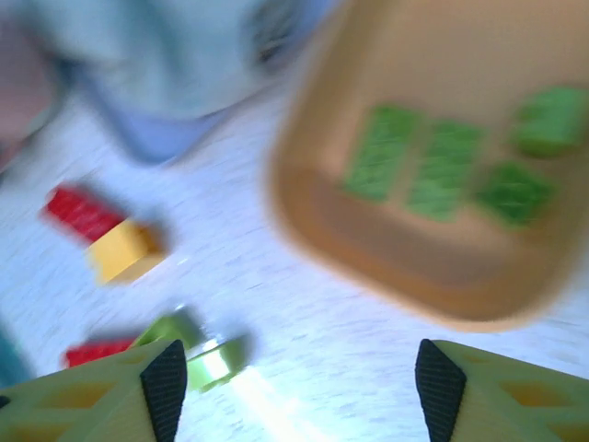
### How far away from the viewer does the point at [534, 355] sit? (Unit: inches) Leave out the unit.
8.6

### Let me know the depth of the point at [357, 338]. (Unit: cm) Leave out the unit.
24.4

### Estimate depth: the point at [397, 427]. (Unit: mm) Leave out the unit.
232

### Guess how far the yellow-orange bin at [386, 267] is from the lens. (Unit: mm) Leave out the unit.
239

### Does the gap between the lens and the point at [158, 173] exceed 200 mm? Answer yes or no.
Yes.

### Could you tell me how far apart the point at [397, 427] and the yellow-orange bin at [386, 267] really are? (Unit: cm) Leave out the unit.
10.4

